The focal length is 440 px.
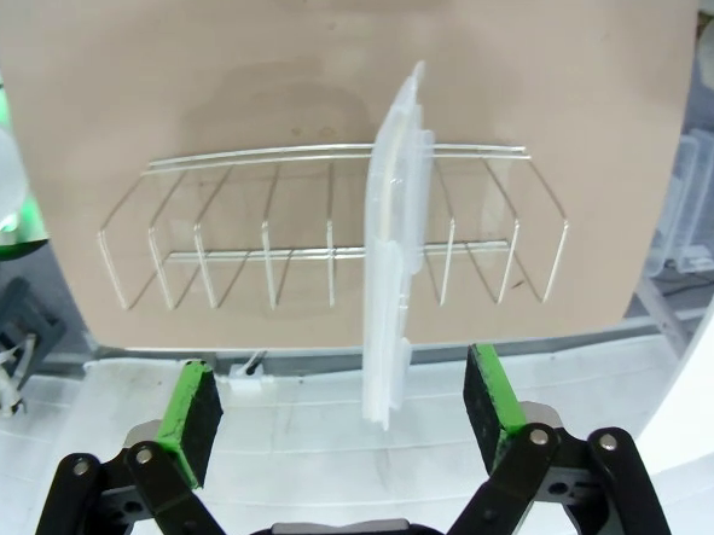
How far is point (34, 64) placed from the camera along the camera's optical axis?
27.2 cm

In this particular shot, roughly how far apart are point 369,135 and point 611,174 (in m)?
0.21

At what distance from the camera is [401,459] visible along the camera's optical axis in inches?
54.90

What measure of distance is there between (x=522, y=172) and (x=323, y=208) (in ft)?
0.53

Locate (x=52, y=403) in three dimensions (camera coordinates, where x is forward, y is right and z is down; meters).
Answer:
(1.658, -1.442, 0.647)

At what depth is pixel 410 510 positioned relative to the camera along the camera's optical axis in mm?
1258

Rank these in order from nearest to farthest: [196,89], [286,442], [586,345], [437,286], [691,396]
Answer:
[196,89] < [437,286] < [691,396] < [286,442] < [586,345]

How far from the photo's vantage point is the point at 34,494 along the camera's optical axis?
126.7 cm

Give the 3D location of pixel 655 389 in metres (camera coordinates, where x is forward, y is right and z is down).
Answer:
(1.439, 1.205, 0.493)

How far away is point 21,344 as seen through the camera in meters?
1.52

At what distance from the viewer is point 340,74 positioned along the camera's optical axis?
29.1 centimetres

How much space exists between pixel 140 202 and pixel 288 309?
165 millimetres

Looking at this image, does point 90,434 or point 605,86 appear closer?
point 605,86

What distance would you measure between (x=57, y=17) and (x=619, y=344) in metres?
2.01

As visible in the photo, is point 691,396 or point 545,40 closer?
point 545,40

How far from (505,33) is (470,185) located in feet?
0.40

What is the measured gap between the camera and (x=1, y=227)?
0.48m

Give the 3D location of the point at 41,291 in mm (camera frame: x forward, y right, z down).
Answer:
(1645, -1442, 111)

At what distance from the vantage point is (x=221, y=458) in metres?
1.43

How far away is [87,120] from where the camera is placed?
0.30m

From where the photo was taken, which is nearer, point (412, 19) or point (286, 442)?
point (412, 19)

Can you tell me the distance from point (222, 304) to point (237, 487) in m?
1.22

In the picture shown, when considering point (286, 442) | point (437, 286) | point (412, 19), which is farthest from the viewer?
point (286, 442)
